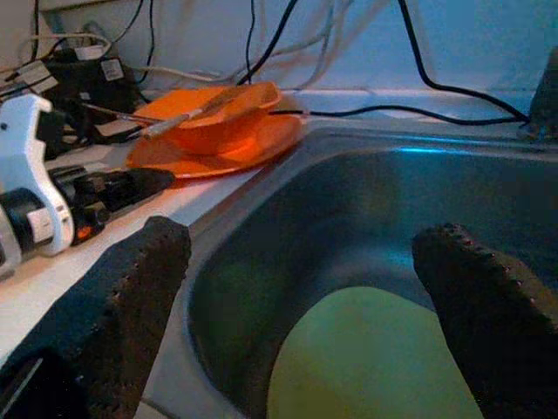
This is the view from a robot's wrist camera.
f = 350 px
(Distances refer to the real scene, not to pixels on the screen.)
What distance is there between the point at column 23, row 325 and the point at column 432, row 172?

About 391 millimetres

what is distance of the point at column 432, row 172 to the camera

About 391 millimetres

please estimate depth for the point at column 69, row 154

About 514 millimetres

